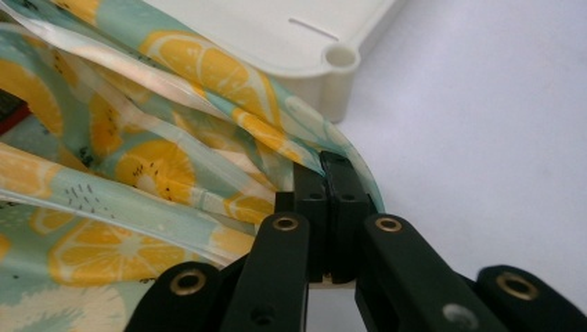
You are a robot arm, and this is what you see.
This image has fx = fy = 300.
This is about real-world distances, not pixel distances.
Q1. how far apart point (439, 126) and point (194, 130)
Round it. Spell it out.
A1. twelve centimetres

Q2. Which lies at a shorter distance from the camera: point (439, 126) or point (194, 130)?
A2. point (194, 130)

Q3. Quick check: how far is point (391, 181) from point (283, 125)? Round it. Spell it out.
A3. seven centimetres

